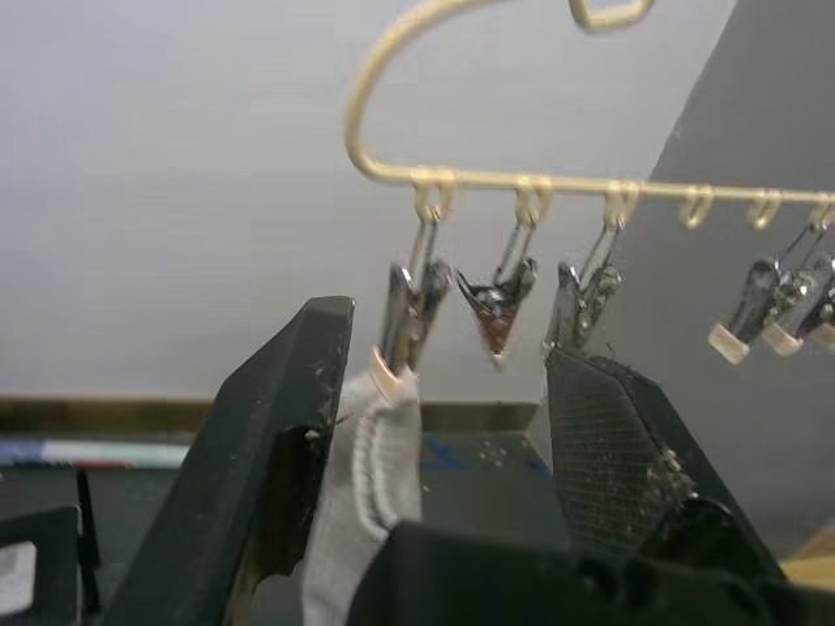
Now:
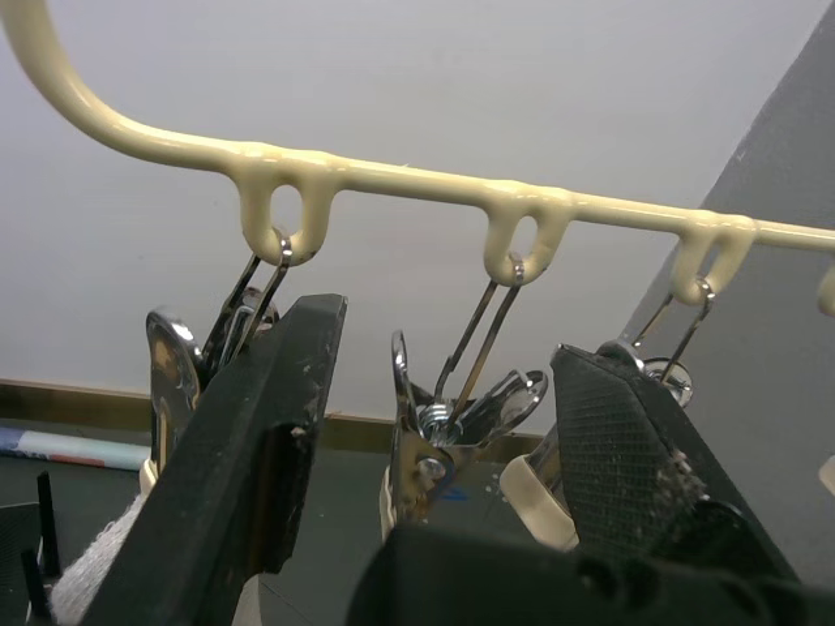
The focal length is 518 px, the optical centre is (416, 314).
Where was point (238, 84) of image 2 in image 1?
[237, 115]
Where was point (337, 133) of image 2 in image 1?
[328, 153]
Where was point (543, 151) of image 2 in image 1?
[510, 156]
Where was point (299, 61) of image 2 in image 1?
[291, 92]
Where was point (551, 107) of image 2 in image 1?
[513, 117]
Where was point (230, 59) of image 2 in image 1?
[230, 93]
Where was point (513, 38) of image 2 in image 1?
[477, 60]
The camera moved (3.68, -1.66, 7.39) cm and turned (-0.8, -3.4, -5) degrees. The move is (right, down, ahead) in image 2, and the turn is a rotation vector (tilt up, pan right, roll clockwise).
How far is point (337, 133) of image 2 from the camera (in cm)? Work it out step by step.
Match in image 1: (328, 153)
Lens distortion: small
Without the rotation = (328, 153) rotated by (0.8, 3.4, 5) degrees = (374, 141)
Parallax in x = 374 - 337 = 37 px
Pixels from centre = 374 - 416 = -42 px
Depth = (focal length * move right - pixels from centre * move ahead) / parallax = (518 * 3.68 - (-42) * 7.39) / 37 = (1906.24 - (-310.38)) / 37 = 2216.62 / 37 = 59.9 cm
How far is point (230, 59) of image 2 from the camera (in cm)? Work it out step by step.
Match in image 1: (230, 93)
Lens distortion: small
Without the rotation = (230, 93) rotated by (0.8, 3.4, 5) degrees = (283, 75)
Parallax in x = 283 - 230 = 53 px
Pixels from centre = 283 - 416 = -133 px
Depth = (focal length * move right - pixels from centre * move ahead) / parallax = (518 * 3.68 - (-133) * 7.39) / 53 = (1906.24 - (-982.87)) / 53 = 2889.11 / 53 = 54.5 cm
